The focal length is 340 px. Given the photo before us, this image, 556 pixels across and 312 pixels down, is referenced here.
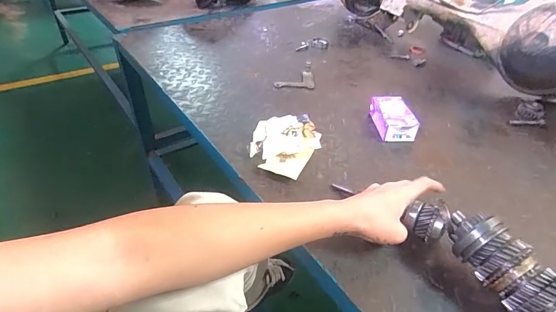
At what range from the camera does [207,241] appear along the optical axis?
33.6cm

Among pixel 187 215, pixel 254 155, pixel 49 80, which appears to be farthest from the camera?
pixel 49 80

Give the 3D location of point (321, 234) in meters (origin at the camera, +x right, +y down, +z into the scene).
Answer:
(0.051, 0.091, 0.397)

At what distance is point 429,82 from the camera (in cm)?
84.9

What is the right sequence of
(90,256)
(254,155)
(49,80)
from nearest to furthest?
(90,256)
(254,155)
(49,80)

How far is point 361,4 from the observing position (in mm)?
1187

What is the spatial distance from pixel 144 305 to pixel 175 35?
850mm

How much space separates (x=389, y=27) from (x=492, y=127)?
55.2cm

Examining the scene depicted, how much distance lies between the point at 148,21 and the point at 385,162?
91.3cm

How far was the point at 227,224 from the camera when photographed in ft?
1.151

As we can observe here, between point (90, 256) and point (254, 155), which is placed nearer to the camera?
point (90, 256)

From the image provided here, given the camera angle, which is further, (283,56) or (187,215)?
(283,56)

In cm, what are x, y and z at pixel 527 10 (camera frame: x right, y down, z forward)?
(52.2, -30.5, 71.8)

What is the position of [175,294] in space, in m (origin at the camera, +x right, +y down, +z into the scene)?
(-0.106, 0.144, 0.356)

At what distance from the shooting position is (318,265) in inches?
17.03

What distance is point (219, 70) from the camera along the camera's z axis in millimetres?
851

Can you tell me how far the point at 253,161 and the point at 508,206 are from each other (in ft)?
1.319

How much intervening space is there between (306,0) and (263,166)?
3.296ft

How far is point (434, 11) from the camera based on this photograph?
926 mm

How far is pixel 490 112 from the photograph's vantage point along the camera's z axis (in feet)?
2.415

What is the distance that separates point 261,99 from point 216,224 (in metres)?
0.457

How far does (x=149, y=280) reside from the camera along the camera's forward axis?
0.307m

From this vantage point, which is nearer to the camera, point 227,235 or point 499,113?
point 227,235
